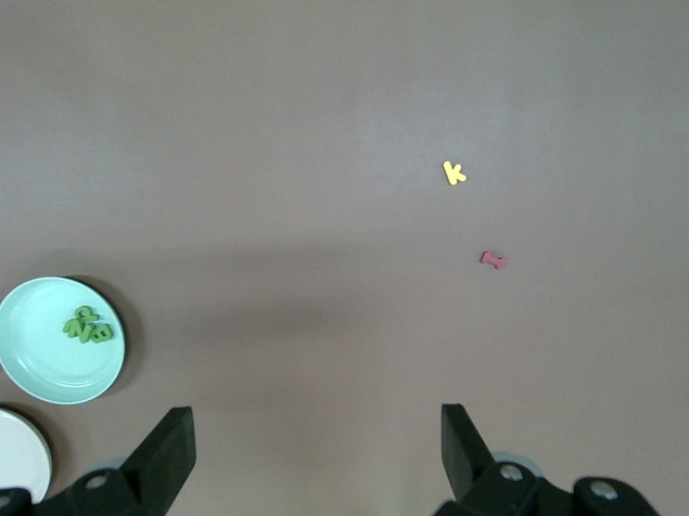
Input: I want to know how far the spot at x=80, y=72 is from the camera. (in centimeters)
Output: 58.5 centimeters
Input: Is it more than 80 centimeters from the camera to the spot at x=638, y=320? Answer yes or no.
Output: no
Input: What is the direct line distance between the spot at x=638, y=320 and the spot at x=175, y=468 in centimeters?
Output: 67.3 centimeters
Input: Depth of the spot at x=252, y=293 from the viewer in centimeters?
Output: 62.4 centimeters
